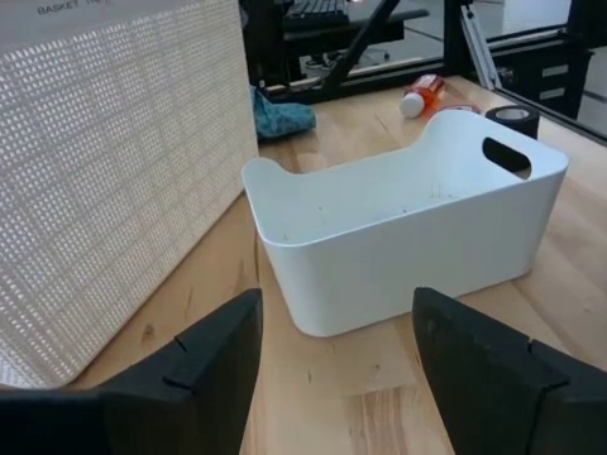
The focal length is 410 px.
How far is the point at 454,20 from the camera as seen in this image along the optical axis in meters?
0.673

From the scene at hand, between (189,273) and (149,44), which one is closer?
(149,44)

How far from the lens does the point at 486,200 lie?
233 mm

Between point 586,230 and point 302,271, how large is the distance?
0.234m

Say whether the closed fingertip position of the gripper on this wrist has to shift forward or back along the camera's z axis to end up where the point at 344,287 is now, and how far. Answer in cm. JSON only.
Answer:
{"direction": "forward", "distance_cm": 13.4}

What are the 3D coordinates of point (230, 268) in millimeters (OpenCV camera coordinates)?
(-63, 35, 353)

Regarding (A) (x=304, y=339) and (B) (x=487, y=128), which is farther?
(B) (x=487, y=128)

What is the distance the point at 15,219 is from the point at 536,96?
810 mm

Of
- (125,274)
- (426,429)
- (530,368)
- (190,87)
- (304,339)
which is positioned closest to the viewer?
(530,368)

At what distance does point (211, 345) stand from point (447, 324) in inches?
1.87

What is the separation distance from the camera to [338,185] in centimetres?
35.8

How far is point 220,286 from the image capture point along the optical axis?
0.335 metres

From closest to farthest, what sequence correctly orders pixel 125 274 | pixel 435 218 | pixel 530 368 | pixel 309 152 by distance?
pixel 530 368, pixel 435 218, pixel 125 274, pixel 309 152

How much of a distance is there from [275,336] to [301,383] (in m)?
0.044

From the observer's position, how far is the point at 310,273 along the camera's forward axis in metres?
0.232

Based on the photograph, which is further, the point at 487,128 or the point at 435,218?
the point at 487,128

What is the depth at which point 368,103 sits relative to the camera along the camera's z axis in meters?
0.666

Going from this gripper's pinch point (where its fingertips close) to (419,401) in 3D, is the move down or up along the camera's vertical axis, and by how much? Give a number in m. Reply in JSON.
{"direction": "down", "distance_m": 0.075}

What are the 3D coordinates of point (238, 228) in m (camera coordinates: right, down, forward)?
(-0.065, 0.001, 0.408)

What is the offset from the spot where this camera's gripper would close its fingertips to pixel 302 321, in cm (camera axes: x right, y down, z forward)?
(-1.0, 4.1, 15.8)

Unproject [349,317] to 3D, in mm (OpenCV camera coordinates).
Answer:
(29, 58, 260)

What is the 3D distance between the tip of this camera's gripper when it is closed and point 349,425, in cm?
13.8

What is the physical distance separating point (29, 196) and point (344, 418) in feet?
0.697

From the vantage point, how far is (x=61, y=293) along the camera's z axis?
0.253 meters

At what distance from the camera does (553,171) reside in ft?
0.779

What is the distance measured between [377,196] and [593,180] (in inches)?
7.78

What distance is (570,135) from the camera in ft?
1.465
